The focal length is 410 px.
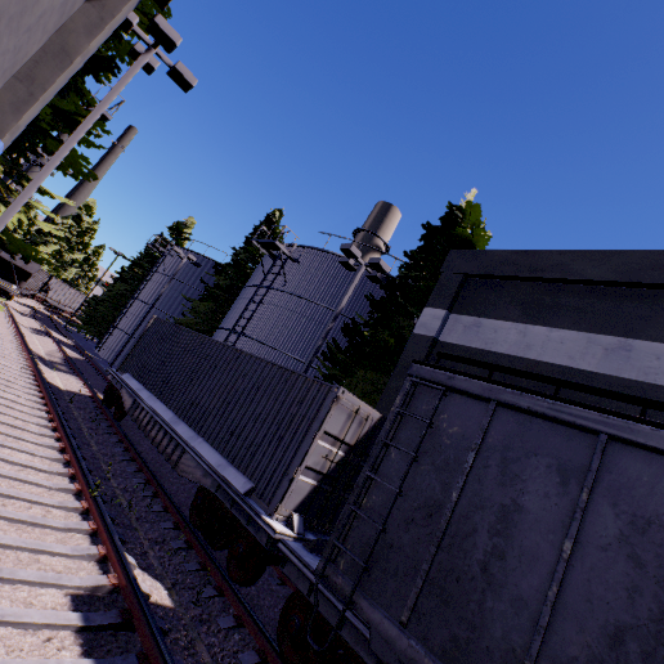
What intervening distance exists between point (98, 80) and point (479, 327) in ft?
41.6

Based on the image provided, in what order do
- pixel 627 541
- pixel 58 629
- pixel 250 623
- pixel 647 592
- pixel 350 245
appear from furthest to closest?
pixel 350 245 > pixel 250 623 > pixel 58 629 > pixel 627 541 > pixel 647 592

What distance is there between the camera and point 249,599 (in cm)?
777

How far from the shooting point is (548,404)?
494cm

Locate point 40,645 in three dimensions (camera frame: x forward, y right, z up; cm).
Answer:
(459, -304, -328)

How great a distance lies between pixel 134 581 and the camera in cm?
593

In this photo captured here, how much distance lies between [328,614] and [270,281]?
19.4m

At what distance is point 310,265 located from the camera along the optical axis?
23040 mm

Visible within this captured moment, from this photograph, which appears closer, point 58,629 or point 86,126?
point 58,629

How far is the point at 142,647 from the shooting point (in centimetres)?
525

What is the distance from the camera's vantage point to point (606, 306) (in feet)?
33.5

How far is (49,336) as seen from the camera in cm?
3031

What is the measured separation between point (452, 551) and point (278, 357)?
55.6 feet

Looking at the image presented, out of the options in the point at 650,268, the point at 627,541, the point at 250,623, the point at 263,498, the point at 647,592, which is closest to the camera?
the point at 647,592

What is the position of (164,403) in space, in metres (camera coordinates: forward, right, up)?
(12.84, -5.04, -2.14)

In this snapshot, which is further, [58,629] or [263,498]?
[263,498]

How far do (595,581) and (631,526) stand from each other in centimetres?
63

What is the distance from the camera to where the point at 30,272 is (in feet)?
121

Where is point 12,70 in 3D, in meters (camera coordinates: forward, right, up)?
(6.94, -5.22, 4.30)

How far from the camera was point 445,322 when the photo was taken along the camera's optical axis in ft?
43.8

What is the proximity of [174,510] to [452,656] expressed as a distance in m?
7.32

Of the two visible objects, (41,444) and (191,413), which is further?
(191,413)

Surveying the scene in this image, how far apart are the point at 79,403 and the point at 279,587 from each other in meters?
11.3
